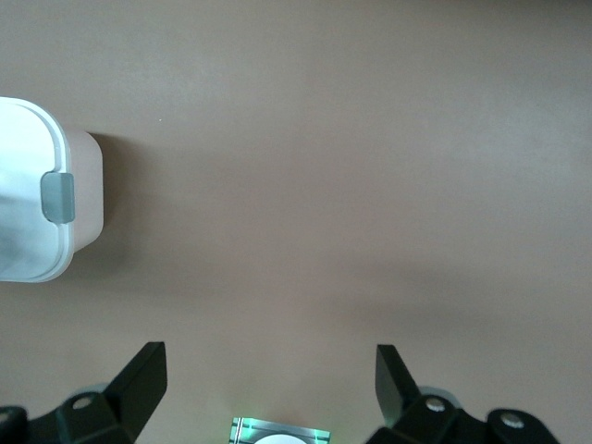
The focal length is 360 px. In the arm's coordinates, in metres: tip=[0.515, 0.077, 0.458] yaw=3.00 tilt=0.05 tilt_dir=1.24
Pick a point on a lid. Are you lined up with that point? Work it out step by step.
Lid: at (35, 176)
Going straight down, the gripper lands at: (291, 213)
Gap right in the image ~ -0.316 m
Gap up in the image ~ 0.073 m
Image right, in the arm's axes = (cos(yaw), sin(yaw)) = (cos(3.00), sin(3.00)) = (-0.990, 0.141)
Image up, in the arm's axes = (-sin(yaw), cos(yaw)) = (-0.141, -0.990)
Move = gap right * image right + gap up * image up = -0.316 * (-0.990, 0.141) + 0.073 * (-0.141, -0.990) = (0.303, -0.117) m
New position = tip + move = (0.515, 0.077) + (0.303, -0.117) = (0.818, -0.040) m
Length of the move = sqrt(0.303**2 + (-0.117)**2) = 0.325 m
Lined up (within 0.02 m)? 0.325 >= 0.02, so no
